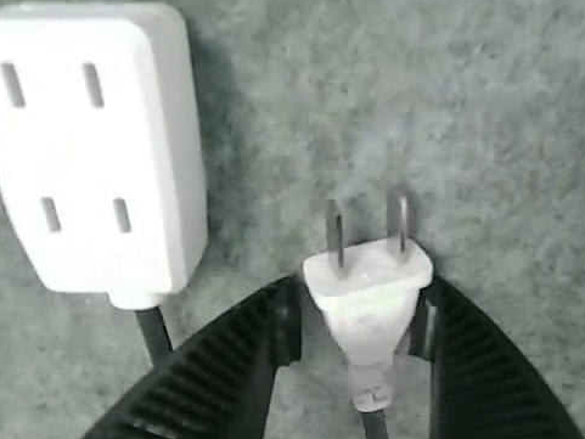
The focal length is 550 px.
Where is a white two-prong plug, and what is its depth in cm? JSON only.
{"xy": [366, 285], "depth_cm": 10.9}
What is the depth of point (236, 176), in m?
0.115
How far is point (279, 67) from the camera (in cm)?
10.5
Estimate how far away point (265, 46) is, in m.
0.103
